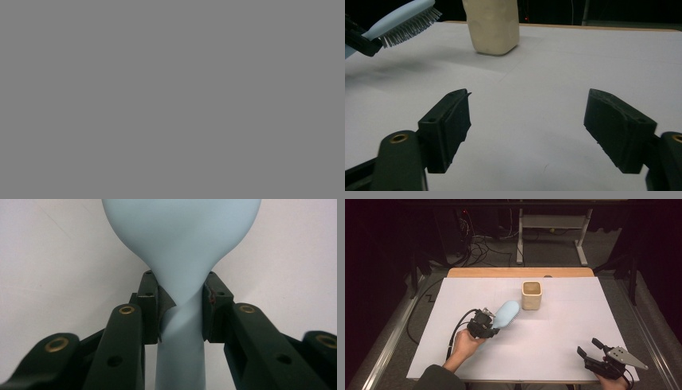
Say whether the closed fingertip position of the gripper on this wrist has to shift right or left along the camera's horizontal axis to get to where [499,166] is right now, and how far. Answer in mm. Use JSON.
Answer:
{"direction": "left", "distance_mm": 20}

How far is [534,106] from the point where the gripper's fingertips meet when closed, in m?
0.096

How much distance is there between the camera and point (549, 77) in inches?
10.09

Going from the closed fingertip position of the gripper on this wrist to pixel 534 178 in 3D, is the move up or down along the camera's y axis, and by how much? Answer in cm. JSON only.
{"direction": "down", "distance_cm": 5.9}

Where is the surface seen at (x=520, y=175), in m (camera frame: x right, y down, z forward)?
(0.006, 0.065, 0.139)

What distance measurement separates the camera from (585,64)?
0.279 metres

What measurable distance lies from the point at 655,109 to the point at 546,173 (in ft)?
0.468

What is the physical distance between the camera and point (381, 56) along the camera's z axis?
1.312 ft

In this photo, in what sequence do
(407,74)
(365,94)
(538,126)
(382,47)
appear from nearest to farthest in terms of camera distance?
(538,126) < (365,94) < (407,74) < (382,47)

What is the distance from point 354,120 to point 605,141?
0.278m

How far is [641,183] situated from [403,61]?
424 mm

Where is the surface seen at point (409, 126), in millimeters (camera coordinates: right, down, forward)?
(-119, 36, 198)

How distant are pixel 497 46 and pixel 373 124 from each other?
8.60 inches

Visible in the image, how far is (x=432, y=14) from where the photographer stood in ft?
0.965

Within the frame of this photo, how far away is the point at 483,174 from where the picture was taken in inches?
5.61

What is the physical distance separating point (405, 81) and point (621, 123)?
12.41 inches

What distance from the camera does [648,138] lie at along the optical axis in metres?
0.069

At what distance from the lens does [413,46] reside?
43.8cm

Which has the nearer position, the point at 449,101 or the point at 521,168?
the point at 449,101

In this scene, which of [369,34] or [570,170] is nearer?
[570,170]

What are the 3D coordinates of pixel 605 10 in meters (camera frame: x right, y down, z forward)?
(0.686, -0.631, 1.279)

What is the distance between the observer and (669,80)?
0.223 metres

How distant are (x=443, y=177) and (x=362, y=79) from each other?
289mm

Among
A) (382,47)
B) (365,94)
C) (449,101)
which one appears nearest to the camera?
(449,101)

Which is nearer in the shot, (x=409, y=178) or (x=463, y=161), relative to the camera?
(x=409, y=178)

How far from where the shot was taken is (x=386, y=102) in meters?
0.243

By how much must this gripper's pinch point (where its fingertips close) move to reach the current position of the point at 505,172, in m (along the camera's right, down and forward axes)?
(-0.015, 0.057, 0.030)
